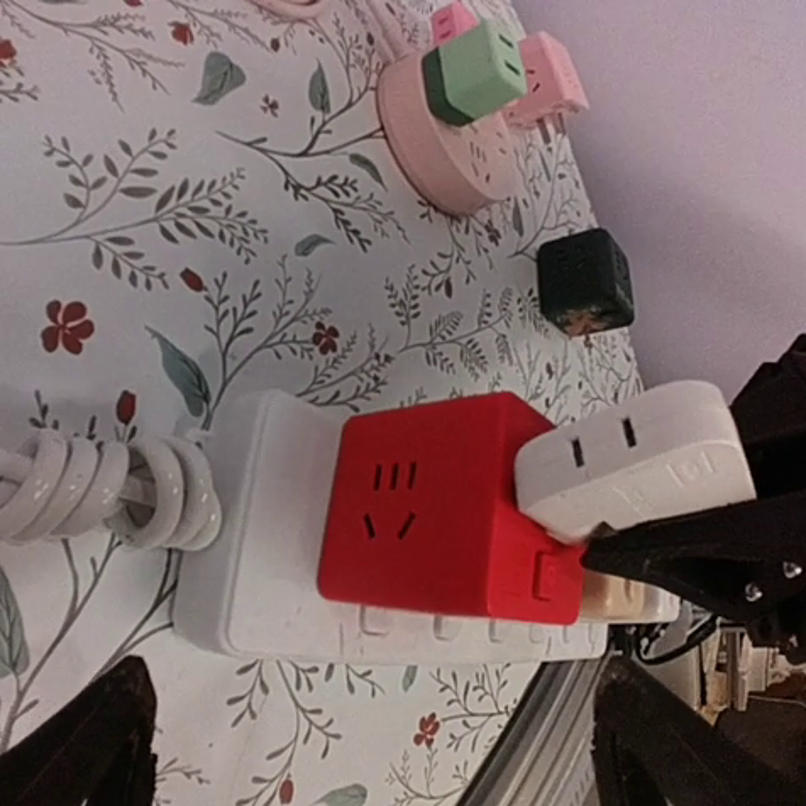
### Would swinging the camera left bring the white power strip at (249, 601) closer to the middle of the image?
yes

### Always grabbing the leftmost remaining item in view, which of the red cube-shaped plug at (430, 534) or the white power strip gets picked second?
the red cube-shaped plug

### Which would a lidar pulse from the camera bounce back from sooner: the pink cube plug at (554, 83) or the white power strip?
the white power strip

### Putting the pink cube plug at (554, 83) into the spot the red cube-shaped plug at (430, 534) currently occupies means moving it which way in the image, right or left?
left

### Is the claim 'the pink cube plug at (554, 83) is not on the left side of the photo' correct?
yes

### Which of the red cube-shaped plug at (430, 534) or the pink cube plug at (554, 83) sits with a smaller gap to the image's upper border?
the pink cube plug

